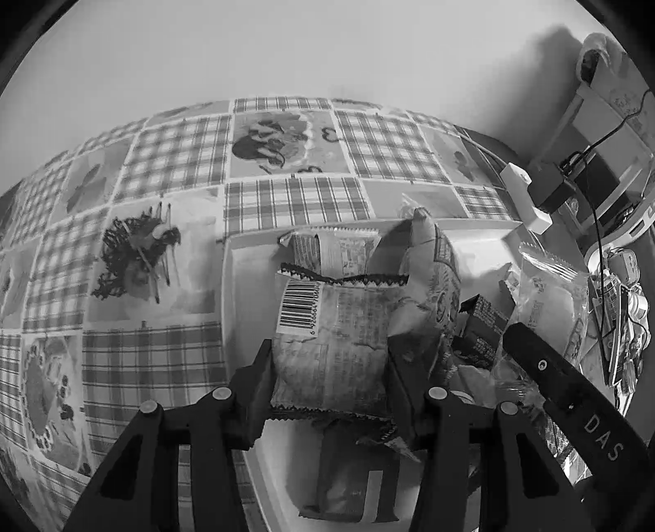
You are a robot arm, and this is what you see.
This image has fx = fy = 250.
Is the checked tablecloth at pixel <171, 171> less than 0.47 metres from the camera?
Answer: Yes.
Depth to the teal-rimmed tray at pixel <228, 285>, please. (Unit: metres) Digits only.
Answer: 0.14
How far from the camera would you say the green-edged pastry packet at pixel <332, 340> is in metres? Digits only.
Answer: 0.10
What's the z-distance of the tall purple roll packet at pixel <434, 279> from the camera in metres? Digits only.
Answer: 0.14
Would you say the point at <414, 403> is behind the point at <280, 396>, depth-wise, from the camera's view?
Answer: No.
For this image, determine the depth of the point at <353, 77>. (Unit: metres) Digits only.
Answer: 0.28
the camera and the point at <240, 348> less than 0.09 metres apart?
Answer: No.
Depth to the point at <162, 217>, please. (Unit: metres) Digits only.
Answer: 0.18
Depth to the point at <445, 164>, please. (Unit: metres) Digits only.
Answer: 0.28
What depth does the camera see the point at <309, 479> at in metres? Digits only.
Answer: 0.11
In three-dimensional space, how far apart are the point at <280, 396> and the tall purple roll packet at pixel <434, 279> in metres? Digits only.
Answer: 0.10
